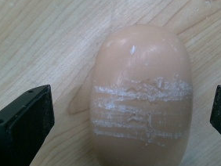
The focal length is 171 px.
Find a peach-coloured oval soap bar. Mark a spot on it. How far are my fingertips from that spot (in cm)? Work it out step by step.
Where the fingertips would meet: at (129, 100), depth ≈ 11.4 cm
Peach-coloured oval soap bar: at (140, 109), depth ≈ 8.8 cm
Ahead = object depth - fingertip depth = 8.8 - 11.4 = -2.6 cm
Right of the fingertips ≈ 0.4 cm
Down from the fingertips ≈ 0.3 cm
Total distance = sqrt(ahead^2 + right^2 + down^2) = sqrt((-2.6)^2 + 0.4^2 + 0.3^2) = 2.6 cm
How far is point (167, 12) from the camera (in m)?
0.11
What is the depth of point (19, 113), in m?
0.07
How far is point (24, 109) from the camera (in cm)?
6.9
